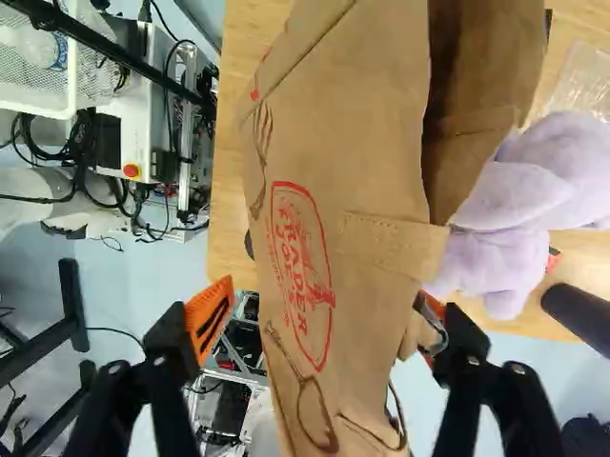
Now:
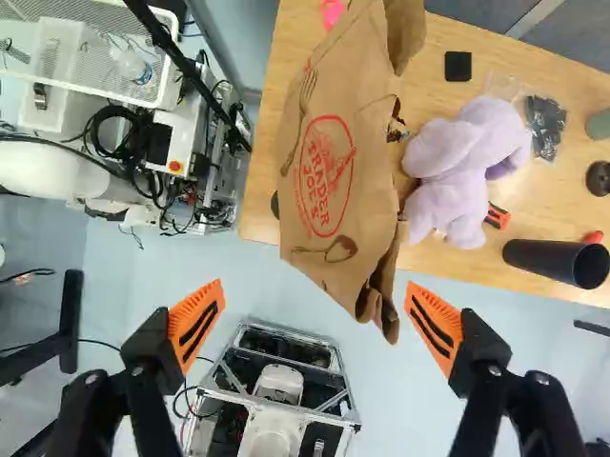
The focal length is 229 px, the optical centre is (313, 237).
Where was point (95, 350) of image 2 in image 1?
[106, 334]
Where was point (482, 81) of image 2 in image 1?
[563, 61]
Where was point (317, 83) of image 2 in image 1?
[276, 129]
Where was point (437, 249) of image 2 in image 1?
[459, 296]
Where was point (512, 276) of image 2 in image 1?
[546, 323]
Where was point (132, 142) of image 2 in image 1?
[81, 134]
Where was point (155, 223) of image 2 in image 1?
[127, 230]
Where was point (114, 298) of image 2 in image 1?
[113, 285]
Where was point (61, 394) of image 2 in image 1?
[79, 370]
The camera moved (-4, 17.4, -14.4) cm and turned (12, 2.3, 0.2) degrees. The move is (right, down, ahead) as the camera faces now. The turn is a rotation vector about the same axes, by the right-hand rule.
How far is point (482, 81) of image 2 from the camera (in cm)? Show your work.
Same point in image 1: (563, 61)
Lens distortion: too large to triangulate
Depth by eye ≈ 53.1 cm
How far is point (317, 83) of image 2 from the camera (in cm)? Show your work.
Same point in image 1: (276, 129)
Lens distortion: small
With the camera's turn undone = (276, 129) rotated by (-12, -2.3, -0.2) degrees = (269, 183)
Disparity in y = 183 - 83 = 100 px
Pixels from centre = 183 - 237 = -54 px
Depth = (focal length × move down - pixels from centre × move ahead) / disparity = (229 × 17.4 - (-54) × (-14.4)) / 100 = (3984.6 - 777.6) / 100 = 3207 / 100 = 32.1 cm
